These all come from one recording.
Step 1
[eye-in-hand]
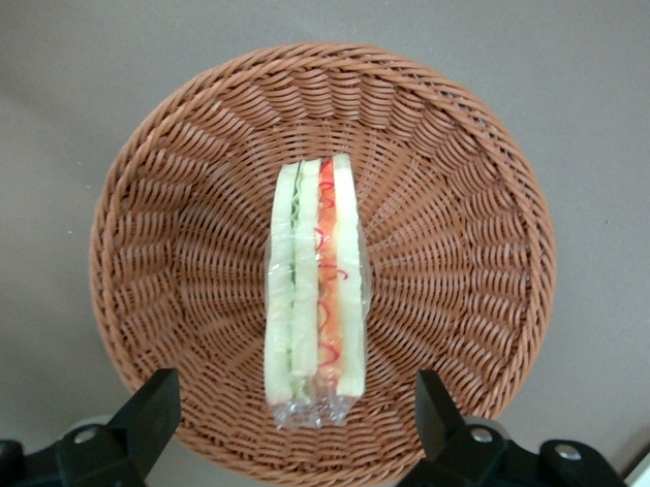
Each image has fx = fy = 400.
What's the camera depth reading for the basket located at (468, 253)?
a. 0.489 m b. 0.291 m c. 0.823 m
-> b
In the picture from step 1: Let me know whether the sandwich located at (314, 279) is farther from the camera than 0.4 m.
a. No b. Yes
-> a
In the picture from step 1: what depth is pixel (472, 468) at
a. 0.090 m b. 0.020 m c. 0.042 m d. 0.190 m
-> a
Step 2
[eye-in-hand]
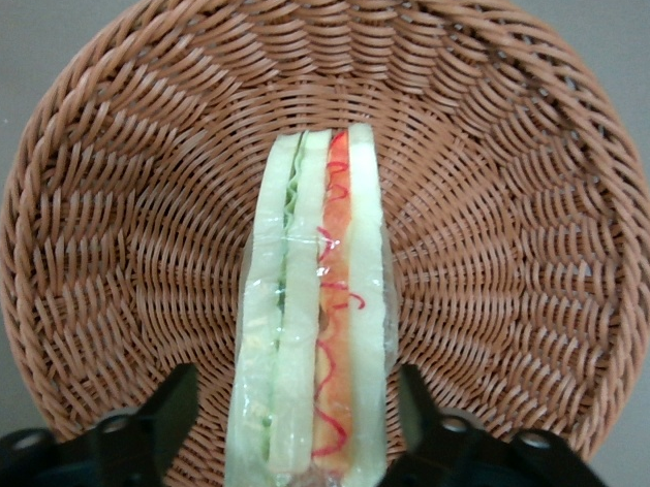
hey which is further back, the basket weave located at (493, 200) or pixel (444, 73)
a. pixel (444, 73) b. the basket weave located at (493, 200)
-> b
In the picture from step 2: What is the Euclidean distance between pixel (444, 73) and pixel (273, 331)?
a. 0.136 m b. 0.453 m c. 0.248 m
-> a
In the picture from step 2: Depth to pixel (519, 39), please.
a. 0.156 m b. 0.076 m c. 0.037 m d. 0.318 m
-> a
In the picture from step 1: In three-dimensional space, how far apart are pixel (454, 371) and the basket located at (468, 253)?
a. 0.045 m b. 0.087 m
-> b
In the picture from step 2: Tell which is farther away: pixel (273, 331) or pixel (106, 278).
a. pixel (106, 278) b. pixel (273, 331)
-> a
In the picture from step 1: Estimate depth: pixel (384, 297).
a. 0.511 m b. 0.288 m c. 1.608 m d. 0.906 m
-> b
